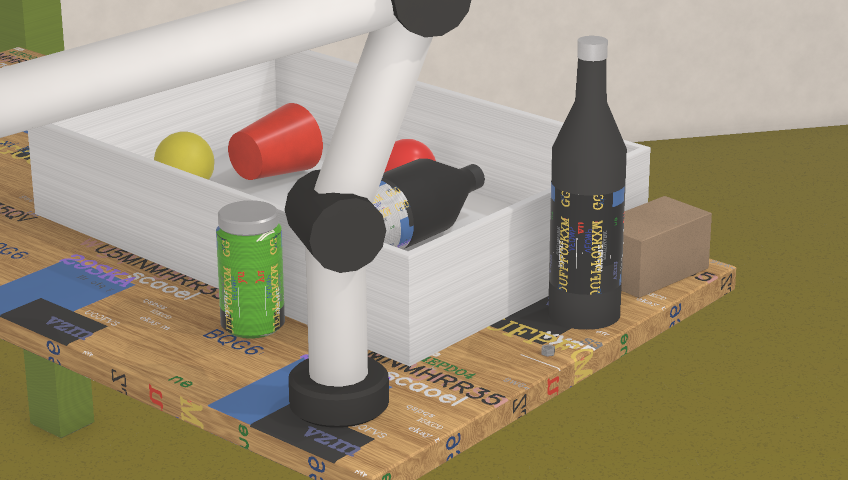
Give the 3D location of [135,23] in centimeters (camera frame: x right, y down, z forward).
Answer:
(-66.3, -49.8, 450.5)

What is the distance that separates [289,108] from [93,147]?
0.293 metres

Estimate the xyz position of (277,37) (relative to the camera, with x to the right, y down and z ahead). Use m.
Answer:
(-0.126, -0.174, 1.680)

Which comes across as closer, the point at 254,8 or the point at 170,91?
the point at 254,8

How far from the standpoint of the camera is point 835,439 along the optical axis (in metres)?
3.500

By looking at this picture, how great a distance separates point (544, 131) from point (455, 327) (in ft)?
1.192

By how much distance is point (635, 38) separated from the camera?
4786 millimetres

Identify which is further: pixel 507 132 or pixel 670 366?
pixel 670 366

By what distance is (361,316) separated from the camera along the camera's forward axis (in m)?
1.826

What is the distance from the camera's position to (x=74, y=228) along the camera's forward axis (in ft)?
7.473

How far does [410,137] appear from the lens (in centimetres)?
242.1

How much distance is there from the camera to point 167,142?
2.344 metres

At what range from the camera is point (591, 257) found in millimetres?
1998

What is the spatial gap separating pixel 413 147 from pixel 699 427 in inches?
55.08

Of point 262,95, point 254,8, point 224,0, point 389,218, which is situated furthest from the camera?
point 224,0

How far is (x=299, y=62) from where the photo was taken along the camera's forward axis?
8.256ft

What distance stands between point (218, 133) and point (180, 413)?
2.191 feet

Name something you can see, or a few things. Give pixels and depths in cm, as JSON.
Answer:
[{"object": "cup", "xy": [277, 144], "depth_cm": 236.1}, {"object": "bottle", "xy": [587, 202], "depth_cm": 197.4}]
